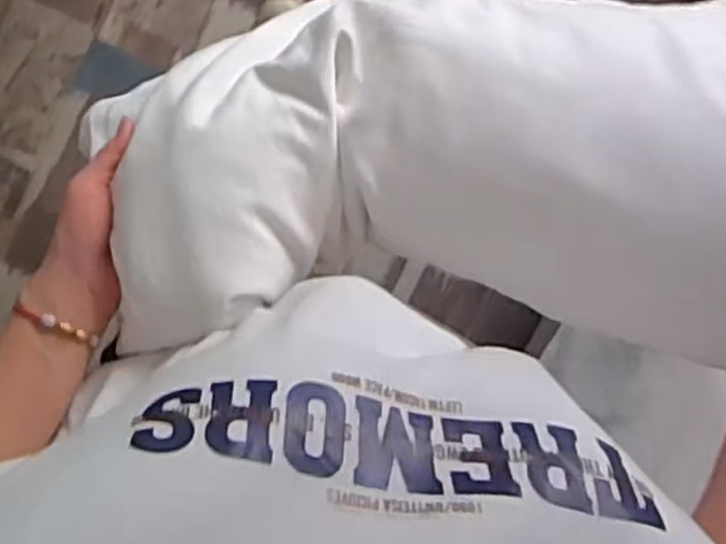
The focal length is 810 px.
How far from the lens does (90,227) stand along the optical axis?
1.638 ft

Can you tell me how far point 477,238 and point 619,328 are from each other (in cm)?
10.7

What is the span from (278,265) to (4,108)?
42.16 inches

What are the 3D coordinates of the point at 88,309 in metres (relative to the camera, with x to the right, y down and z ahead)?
(-0.175, 0.024, 0.495)

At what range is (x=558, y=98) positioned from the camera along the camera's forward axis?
1.722 feet

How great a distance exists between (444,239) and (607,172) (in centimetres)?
10.8

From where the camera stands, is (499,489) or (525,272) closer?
(499,489)

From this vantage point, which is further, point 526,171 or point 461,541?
point 526,171

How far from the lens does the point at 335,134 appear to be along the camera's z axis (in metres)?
0.53

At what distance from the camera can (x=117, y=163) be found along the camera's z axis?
51.6cm

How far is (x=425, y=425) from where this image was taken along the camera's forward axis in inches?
12.07

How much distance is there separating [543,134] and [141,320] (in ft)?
0.92

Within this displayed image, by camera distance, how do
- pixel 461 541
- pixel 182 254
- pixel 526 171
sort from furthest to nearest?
1. pixel 526 171
2. pixel 182 254
3. pixel 461 541

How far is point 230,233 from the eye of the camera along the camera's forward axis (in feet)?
1.61

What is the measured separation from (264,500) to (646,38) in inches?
17.05

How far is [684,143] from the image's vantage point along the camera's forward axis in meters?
0.52

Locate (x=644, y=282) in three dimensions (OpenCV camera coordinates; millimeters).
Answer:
(176, 6, 548)

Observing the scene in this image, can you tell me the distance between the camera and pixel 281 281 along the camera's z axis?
52.6cm

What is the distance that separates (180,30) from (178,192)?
3.255ft

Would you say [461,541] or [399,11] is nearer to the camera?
[461,541]

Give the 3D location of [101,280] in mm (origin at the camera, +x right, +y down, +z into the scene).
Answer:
(-167, 5, 499)

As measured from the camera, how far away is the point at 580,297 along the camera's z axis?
1.838 feet

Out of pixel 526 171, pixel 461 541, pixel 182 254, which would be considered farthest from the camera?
pixel 526 171
